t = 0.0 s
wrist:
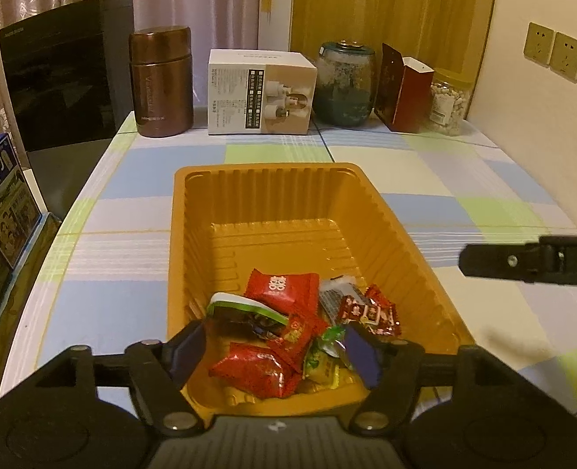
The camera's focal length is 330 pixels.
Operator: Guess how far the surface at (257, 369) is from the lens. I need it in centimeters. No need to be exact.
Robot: around 22 cm
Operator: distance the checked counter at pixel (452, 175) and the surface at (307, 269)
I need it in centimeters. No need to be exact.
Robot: around 36 cm
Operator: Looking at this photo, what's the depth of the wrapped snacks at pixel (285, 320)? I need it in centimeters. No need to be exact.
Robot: around 25 cm
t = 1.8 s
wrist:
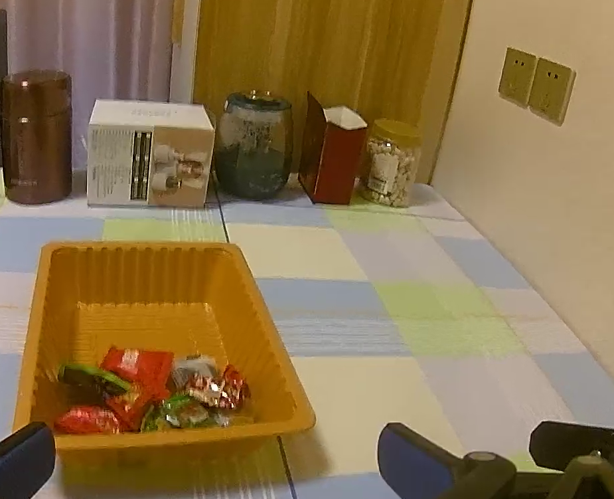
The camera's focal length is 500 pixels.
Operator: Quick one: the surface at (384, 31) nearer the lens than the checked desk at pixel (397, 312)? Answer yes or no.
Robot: no
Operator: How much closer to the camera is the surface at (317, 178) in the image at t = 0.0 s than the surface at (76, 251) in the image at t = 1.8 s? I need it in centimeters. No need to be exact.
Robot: 10 cm
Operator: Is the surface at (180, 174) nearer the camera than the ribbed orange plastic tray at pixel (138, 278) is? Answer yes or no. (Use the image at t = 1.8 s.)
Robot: no
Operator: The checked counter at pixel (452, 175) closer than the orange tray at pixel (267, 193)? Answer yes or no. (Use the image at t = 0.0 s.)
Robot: no
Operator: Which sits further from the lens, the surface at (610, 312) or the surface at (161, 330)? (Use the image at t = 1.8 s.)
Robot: the surface at (610, 312)
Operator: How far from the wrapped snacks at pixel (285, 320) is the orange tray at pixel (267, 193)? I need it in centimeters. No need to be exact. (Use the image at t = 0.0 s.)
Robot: around 17 cm
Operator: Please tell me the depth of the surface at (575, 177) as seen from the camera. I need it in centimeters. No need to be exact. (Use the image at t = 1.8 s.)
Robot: around 66 cm
